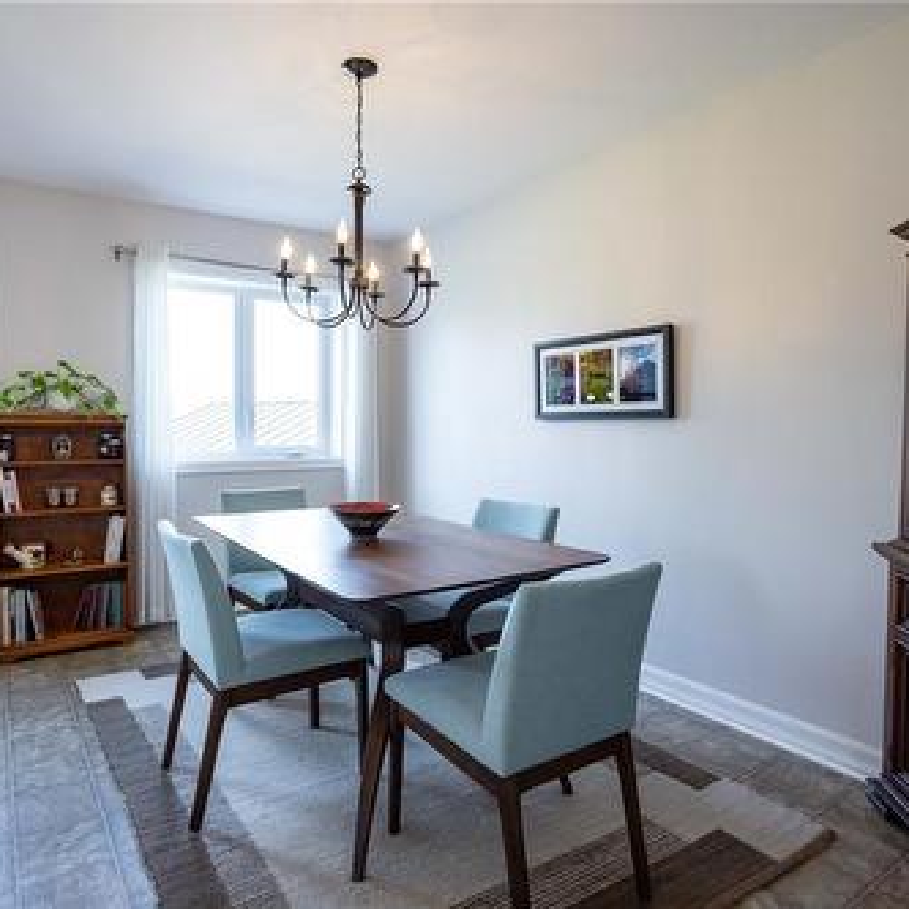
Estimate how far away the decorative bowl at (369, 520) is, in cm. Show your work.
Opposite edges: (330, 509), (399, 509)
Actual size: about 26.0 cm
Apparent size = 399 - 330 = 69 px
Focal length: about 650 px
Distance from the camera = focal length * actual size / apparent size = 650 * 26.0 / 69 = 244.9 cm
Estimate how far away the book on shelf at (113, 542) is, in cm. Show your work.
Opposite edges: (117, 514), (111, 564)
Actual size: about 27.7 cm
Apparent size = sqrt((117 - 111)^2 + (564 - 514)^2) = 50 px
Distance from the camera = focal length * actual size / apparent size = 650 * 27.7 / 50 = 360.1 cm
